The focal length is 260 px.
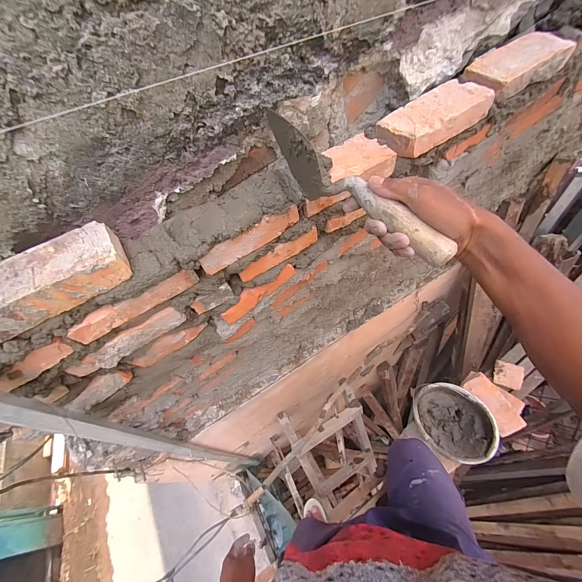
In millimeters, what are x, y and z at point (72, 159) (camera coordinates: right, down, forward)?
(-284, -170, 339)

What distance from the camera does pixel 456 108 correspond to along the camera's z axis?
44.0 centimetres

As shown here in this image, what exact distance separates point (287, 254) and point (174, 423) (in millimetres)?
552

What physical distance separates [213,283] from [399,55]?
51.0cm

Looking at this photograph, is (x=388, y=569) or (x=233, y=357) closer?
(x=388, y=569)

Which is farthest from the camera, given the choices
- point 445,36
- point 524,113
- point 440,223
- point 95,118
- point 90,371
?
point 524,113

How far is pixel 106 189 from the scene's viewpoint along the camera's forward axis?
14.48 inches

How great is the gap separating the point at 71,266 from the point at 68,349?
134 millimetres

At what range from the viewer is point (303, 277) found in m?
0.549

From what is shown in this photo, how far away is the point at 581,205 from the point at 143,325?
1467mm

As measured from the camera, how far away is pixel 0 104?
28.1 cm

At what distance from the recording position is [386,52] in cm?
45.0

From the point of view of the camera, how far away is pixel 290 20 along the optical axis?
0.360 meters

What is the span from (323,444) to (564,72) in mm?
2287

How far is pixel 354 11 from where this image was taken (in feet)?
1.279

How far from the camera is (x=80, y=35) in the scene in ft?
0.924

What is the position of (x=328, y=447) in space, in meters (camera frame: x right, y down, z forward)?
(0.297, 1.231, 2.060)

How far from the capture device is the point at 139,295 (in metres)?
0.362

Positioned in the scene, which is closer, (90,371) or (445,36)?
(90,371)

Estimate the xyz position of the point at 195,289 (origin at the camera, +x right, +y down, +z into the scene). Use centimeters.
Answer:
(-15.3, -0.3, 42.0)

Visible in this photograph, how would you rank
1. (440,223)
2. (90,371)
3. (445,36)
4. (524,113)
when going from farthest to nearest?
(524,113) → (445,36) → (90,371) → (440,223)

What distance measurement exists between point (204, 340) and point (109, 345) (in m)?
0.152
